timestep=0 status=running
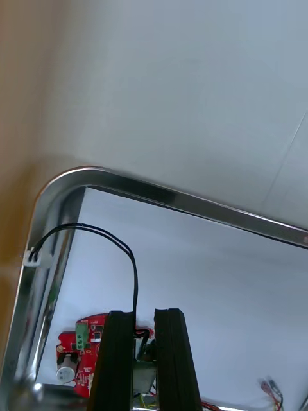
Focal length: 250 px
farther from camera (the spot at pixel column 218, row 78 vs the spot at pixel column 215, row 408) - The spot at pixel column 215, row 408.
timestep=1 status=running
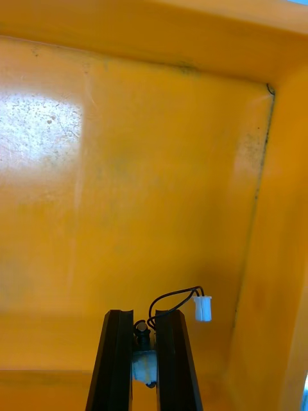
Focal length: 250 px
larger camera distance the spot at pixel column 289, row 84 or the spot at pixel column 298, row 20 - The spot at pixel column 289, row 84.
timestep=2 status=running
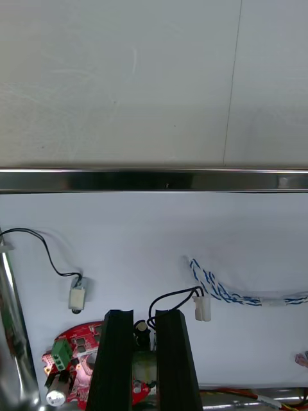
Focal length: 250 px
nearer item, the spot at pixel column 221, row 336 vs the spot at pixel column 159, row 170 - The spot at pixel column 159, row 170.
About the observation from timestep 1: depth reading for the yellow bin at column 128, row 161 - 207 millimeters.
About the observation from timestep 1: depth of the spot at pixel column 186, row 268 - 222 millimeters.
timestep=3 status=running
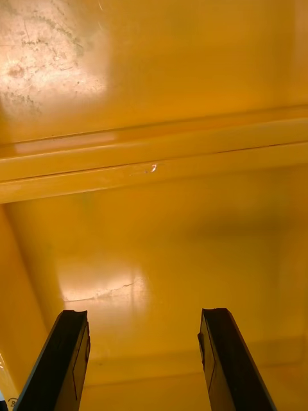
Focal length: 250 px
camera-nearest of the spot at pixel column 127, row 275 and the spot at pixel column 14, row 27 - The spot at pixel column 14, row 27.
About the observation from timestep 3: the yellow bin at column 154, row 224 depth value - 249 millimeters.
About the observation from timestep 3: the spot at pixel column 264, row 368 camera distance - 311 millimeters.
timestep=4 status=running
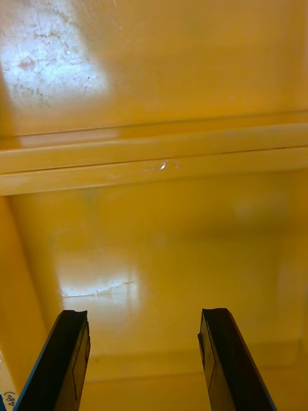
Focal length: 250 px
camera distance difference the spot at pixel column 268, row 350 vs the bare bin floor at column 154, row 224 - 53 millimeters.
